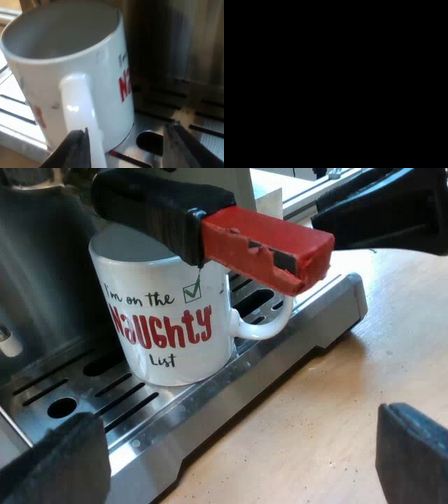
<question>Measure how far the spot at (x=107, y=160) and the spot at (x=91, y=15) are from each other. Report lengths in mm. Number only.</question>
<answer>112</answer>
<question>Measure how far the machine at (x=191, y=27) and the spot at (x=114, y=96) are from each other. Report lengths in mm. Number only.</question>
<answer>97</answer>
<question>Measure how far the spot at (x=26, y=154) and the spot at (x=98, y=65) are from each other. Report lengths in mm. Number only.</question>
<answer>120</answer>
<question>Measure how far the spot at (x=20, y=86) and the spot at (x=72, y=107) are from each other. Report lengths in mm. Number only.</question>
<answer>54</answer>
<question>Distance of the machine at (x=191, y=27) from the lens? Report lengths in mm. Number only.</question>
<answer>241</answer>
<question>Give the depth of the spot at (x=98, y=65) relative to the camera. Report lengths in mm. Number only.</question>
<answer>175</answer>
